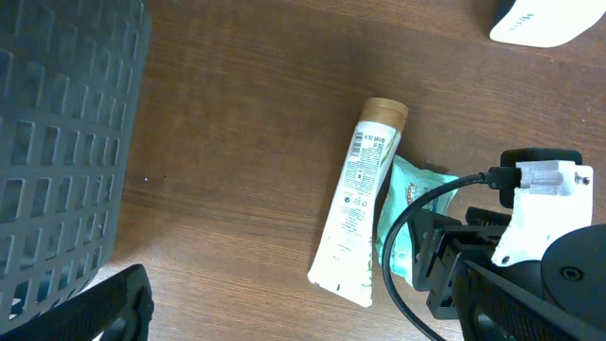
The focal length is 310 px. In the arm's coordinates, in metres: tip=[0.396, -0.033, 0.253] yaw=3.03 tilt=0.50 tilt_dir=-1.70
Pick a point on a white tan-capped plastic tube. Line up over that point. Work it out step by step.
White tan-capped plastic tube: pixel (342, 266)
Spot straight below the gripper: (300, 209)
Gap right in the image ≈ 0.046 m
Gap up in the image ≈ -0.056 m
Image right, in the arm's axes = (cos(yaw), sin(yaw)) = (cos(3.03), sin(3.03)) = (-0.994, 0.111)
Image up, in the arm's axes = (-sin(yaw), cos(yaw)) = (-0.111, -0.994)
Move = gap right × image right + gap up × image up = 0.046 × (-0.994, 0.111) + (-0.056) × (-0.111, -0.994) = (-0.040, 0.061) m
Goal = tip + move = (0.396, -0.033) + (-0.040, 0.061) = (0.356, 0.028) m
Distance to move = √((-0.040)² + 0.061²) = 0.073 m
Already lined up (within 0.02 m)? 0.073 ≥ 0.02, so no
